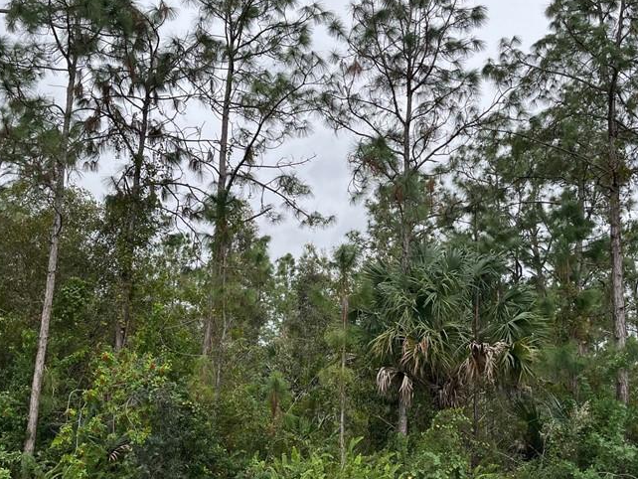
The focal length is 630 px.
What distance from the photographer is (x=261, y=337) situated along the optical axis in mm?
23206

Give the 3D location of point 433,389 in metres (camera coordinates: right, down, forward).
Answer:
(2.18, 2.84, 11.73)

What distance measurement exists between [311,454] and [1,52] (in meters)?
9.08

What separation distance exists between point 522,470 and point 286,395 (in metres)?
4.34

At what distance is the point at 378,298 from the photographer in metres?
12.6

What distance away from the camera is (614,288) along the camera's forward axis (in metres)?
12.9

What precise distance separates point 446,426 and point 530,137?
24.7 feet

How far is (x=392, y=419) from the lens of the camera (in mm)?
12713

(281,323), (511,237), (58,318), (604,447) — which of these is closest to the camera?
(604,447)

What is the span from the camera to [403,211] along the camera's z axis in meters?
14.3

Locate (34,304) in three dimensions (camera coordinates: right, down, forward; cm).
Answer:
(-578, 134, 1359)

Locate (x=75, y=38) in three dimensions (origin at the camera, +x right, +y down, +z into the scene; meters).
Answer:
(-4.47, -3.72, 12.19)

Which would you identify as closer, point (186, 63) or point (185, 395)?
point (185, 395)

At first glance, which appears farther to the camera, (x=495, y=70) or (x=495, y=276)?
(x=495, y=70)

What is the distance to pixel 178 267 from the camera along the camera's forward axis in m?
14.0

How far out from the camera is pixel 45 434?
12.0 meters

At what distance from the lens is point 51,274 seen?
1162cm

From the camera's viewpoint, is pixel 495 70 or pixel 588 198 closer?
pixel 495 70

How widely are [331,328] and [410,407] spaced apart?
86.4 inches

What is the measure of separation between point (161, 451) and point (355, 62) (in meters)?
9.71

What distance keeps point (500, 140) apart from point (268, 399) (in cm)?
856

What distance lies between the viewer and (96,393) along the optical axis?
33.9 ft

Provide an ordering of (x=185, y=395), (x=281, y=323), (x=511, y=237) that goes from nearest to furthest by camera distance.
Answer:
(x=185, y=395), (x=511, y=237), (x=281, y=323)
